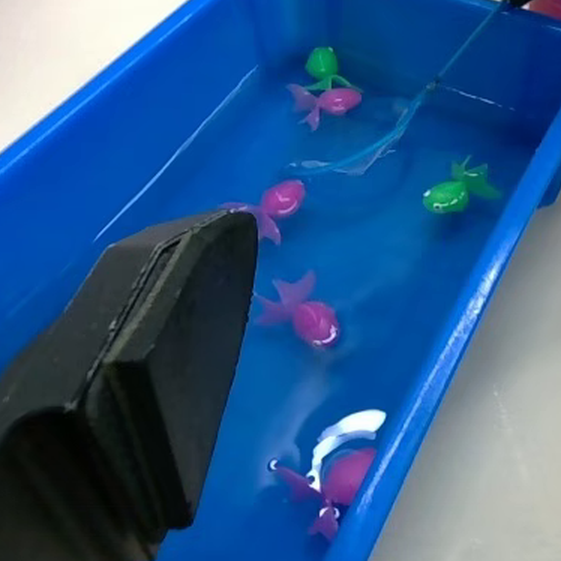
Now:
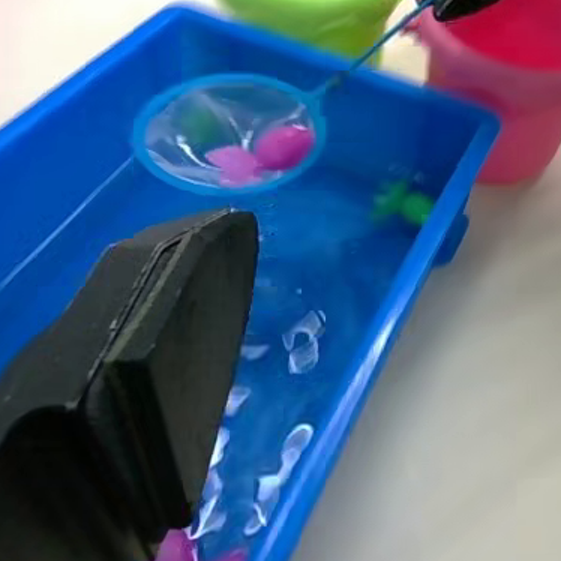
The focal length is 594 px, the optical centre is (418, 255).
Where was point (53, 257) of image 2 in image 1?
[164, 196]
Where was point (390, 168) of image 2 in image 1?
[493, 104]
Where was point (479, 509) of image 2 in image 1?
out of view
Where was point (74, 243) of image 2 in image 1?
[183, 183]
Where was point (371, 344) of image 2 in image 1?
[479, 284]
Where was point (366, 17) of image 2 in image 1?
out of view
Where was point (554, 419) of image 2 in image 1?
out of view
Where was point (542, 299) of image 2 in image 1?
out of view
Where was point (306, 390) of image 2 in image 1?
[408, 331]
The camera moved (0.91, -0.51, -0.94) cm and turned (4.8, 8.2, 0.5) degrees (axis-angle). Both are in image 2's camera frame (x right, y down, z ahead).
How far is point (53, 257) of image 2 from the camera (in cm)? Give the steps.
Same point in image 1: (164, 196)
Lens distortion: small
Corrected for the turn = (164, 196) rotated by (-4.8, -8.2, -0.5) degrees = (57, 246)
Disparity in y = 246 - 257 = -11 px
Pixels from centre = 246 - 255 = -9 px
Depth = (focal length * move down - pixels from centre * move ahead) / disparity = (594 * (-0.51) - (-9) * (-0.94)) / (-11) = (-302.94 - 8.46) / (-11) = -311.4 / (-11) = 28.3 cm
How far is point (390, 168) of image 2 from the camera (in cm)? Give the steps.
Same point in image 1: (493, 104)
Lens distortion: small
Corrected for the turn = (493, 104) rotated by (-4.8, -8.2, -0.5) degrees = (406, 157)
Disparity in x = 406 - 390 = 16 px
Pixels from centre = 406 - 418 = -12 px
Depth = (focal length * move right - pixels from centre * move ahead) / disparity = (594 * 0.91 - (-12) * (-0.94)) / 16 = (540.54 - 11.28) / 16 = 529.26 / 16 = 33.1 cm
